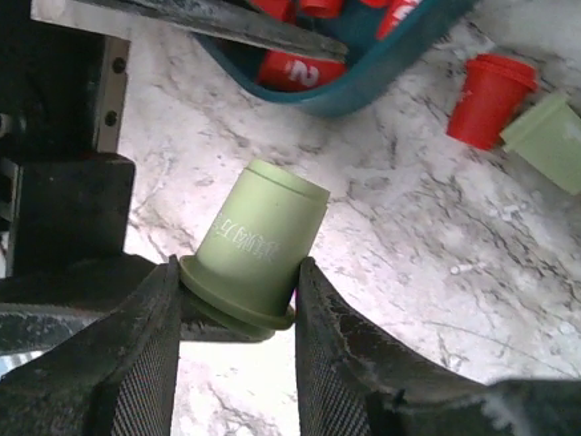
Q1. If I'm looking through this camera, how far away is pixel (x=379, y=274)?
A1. 29.9 centimeters

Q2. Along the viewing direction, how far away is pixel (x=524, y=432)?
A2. 3.5 centimeters

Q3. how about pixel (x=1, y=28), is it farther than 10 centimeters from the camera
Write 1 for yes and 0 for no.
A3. 1

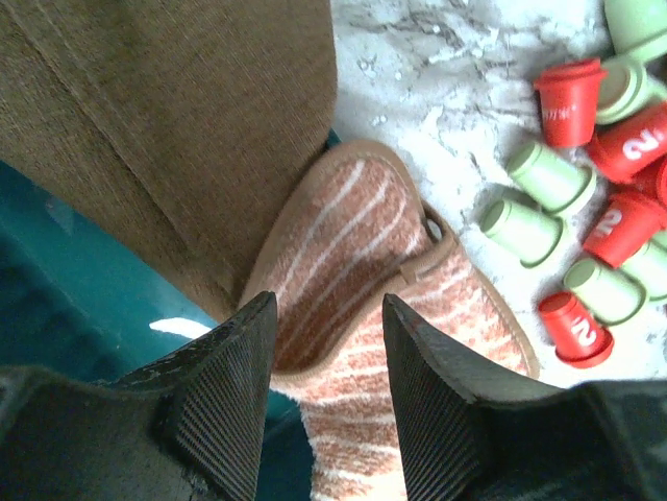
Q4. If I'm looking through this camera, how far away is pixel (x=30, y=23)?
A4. 11.5 centimeters

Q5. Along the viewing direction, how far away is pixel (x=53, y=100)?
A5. 12.3 centimeters

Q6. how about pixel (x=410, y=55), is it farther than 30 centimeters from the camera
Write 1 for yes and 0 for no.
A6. 0

